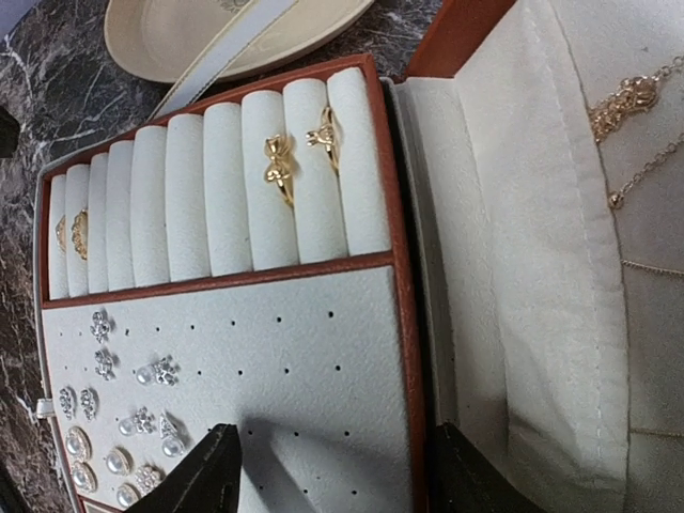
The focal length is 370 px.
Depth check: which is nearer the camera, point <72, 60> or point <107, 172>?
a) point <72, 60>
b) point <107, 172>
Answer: b
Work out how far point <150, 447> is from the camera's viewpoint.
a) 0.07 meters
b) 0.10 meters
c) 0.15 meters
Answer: b
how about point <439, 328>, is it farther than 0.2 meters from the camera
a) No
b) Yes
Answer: a
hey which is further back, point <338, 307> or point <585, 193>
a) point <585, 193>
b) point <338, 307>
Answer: b
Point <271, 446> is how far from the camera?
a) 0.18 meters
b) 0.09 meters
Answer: b
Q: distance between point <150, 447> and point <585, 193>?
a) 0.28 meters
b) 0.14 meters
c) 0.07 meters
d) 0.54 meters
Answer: b
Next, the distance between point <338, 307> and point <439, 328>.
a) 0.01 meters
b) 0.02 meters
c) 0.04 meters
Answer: c
